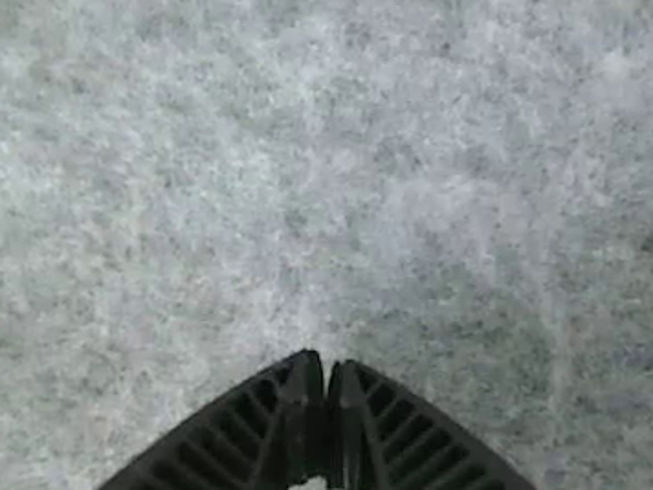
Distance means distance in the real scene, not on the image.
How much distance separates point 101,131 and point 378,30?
5.3cm

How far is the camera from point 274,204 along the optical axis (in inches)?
5.79

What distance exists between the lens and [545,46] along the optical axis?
0.477 feet

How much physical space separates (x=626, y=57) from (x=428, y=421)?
0.249 ft

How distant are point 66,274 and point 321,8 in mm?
65

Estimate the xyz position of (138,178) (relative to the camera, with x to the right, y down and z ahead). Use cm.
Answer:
(-3.3, -1.2, 15.0)

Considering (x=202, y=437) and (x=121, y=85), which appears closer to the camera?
(x=202, y=437)

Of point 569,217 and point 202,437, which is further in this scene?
point 569,217

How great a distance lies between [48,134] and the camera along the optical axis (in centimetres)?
15.3

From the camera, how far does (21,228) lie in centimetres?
15.1

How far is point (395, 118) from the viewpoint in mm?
147

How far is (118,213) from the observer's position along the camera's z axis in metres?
0.15

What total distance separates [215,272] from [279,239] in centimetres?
1.3

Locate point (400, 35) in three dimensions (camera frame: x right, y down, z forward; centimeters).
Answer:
(1.3, -3.8, 14.8)

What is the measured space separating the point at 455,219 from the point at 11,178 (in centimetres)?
7.9

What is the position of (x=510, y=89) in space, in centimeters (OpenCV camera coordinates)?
(3.3, -2.8, 14.5)

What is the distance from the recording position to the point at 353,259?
14.4 cm

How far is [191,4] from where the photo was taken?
15.3cm

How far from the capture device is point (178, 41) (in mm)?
152

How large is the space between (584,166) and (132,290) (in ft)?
0.27

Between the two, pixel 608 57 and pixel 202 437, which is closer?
pixel 202 437
